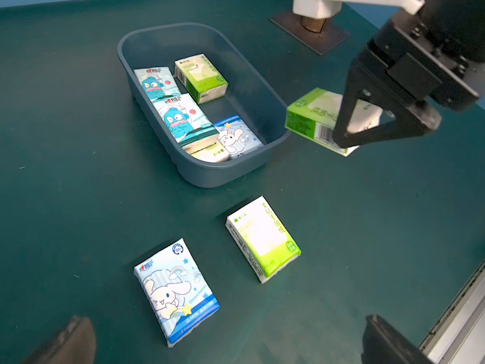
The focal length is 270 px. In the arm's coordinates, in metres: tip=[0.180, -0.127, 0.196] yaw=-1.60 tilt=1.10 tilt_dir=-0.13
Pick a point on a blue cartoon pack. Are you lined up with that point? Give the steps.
Blue cartoon pack: pixel (181, 116)
Going straight down, the gripper lands at: (189, 352)
Gap right in the image ≈ -0.032 m
Gap up in the image ≈ 0.222 m
Image right, in the arm's axes = (cos(yaw), sin(yaw)) = (cos(-1.60), sin(-1.60)) = (-0.029, -1.000)
Image up, in the arm's axes = (-sin(yaw), cos(yaw)) = (1.000, -0.029)
Move = gap right × image right + gap up × image up = -0.032 × (-0.029, -1.000) + 0.222 × (1.000, -0.029) = (0.223, 0.026) m
Goal = tip + move = (0.180, -0.127) + (0.223, 0.026) = (0.403, -0.101) m
Length of the move = √(0.223² + 0.026²) = 0.225 m
Lined up (within 0.02 m)? 0.225 ≥ 0.02, so no
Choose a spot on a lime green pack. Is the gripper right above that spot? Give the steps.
Lime green pack: pixel (200, 77)
Going straight down, the gripper lands at: (189, 352)
Gap right in the image ≈ -0.012 m (measured parallel to the ground, though from here the point appears right of the landing spot)
Gap up in the image ≈ 0.316 m
Image right, in the arm's axes = (cos(yaw), sin(yaw)) = (cos(-1.60), sin(-1.60)) = (-0.029, -1.000)
Image up, in the arm's axes = (-sin(yaw), cos(yaw)) = (1.000, -0.029)
Move = gap right × image right + gap up × image up = -0.012 × (-0.029, -1.000) + 0.316 × (1.000, -0.029) = (0.316, 0.003) m
Goal = tip + move = (0.180, -0.127) + (0.316, 0.003) = (0.496, -0.124) m
Length of the move = √(0.316² + 0.003²) = 0.316 m
Lined up (within 0.02 m)? 0.316 ≥ 0.02, so no
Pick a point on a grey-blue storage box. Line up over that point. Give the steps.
Grey-blue storage box: pixel (224, 176)
Going straight down, the gripper lands at: (189, 352)
Gap right in the image ≈ 0.024 m
Gap up in the image ≈ 0.158 m
Image right, in the arm's axes = (cos(yaw), sin(yaw)) = (cos(-1.60), sin(-1.60)) = (-0.029, -1.000)
Image up, in the arm's axes = (-sin(yaw), cos(yaw)) = (1.000, -0.029)
Move = gap right × image right + gap up × image up = 0.024 × (-0.029, -1.000) + 0.158 × (1.000, -0.029) = (0.157, -0.029) m
Goal = tip + move = (0.180, -0.127) + (0.157, -0.029) = (0.337, -0.156) m
Length of the move = √(0.157² + (-0.029)²) = 0.160 m
Lined up before moving (within 0.02 m)? 0.160 ≥ 0.02, so no
